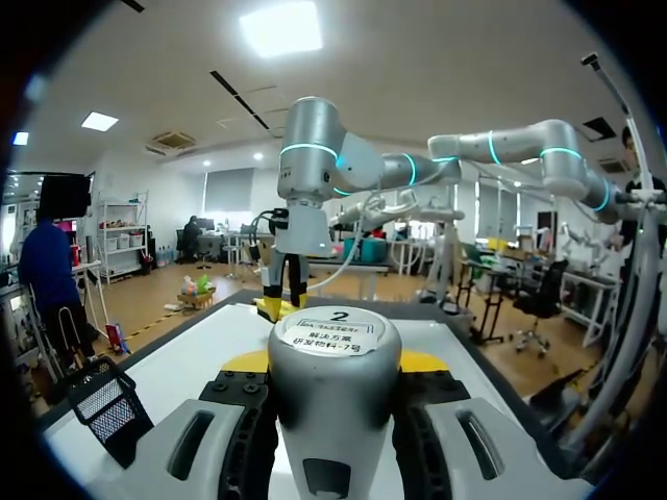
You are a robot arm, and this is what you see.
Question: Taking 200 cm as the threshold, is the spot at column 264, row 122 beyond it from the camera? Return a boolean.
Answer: True

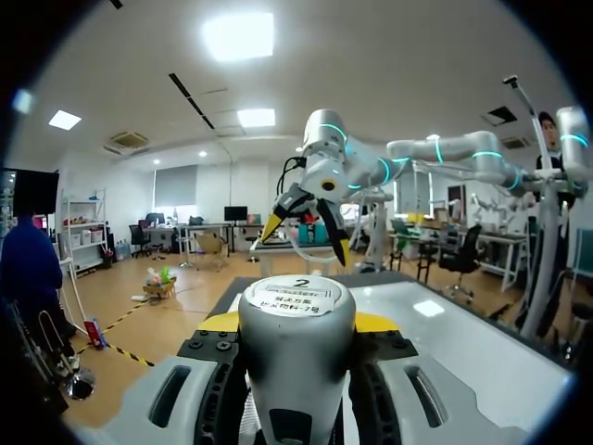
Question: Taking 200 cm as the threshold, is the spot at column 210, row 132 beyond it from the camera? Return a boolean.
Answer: True

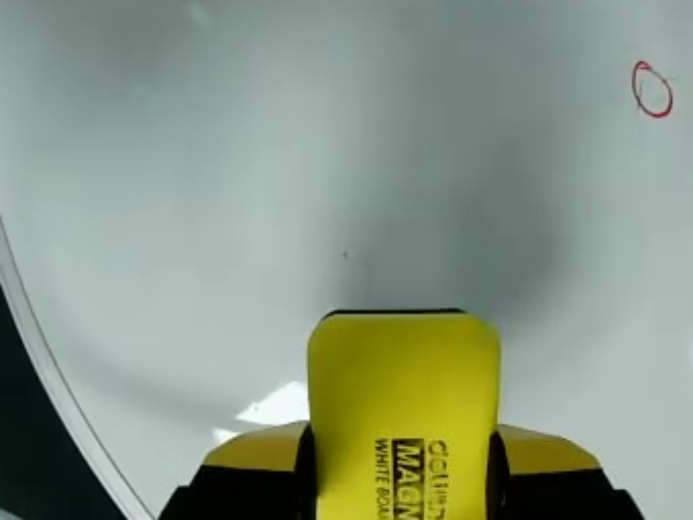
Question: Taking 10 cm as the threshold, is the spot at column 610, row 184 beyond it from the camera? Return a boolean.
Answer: True

